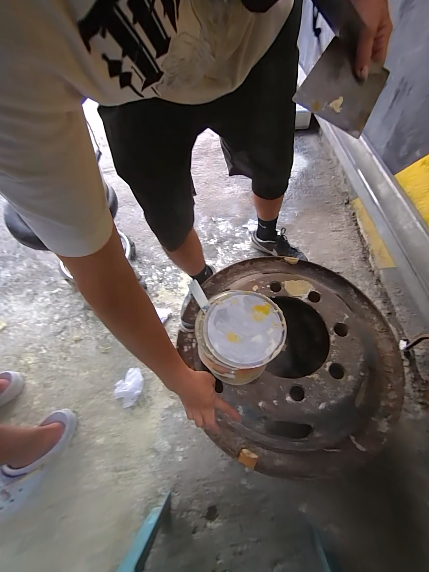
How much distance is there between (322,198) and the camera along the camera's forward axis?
3.952ft

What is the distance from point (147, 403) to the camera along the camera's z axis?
0.77 metres

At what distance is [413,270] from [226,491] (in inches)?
33.29

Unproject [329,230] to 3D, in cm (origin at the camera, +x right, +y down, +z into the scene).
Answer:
(55.0, -26.7, 110.4)

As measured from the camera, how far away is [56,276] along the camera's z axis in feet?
3.46

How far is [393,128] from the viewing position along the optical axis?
82.5 cm

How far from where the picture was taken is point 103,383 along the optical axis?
0.80 metres

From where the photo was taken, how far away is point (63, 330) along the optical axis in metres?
0.92

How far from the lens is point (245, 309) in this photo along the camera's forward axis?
17.94 inches

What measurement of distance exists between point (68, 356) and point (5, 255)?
69.8 centimetres

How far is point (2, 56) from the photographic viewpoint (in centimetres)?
13.8

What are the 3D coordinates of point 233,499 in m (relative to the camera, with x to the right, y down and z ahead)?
(0.054, 0.591, 0.637)

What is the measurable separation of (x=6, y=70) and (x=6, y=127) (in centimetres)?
3.4

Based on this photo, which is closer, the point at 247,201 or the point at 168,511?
the point at 168,511

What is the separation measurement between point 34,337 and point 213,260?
795 millimetres

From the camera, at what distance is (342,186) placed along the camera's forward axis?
3.927ft

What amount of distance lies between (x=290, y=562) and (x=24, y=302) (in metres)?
1.25

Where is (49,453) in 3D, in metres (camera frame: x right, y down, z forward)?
(-0.474, 0.482, 0.664)

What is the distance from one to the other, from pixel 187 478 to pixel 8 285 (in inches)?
42.92

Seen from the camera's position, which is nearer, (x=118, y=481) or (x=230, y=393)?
(x=230, y=393)

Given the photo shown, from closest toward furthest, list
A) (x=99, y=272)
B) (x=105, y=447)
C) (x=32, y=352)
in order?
(x=99, y=272), (x=105, y=447), (x=32, y=352)

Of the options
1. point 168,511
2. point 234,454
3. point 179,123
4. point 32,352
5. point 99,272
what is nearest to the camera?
point 99,272

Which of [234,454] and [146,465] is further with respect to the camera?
[146,465]
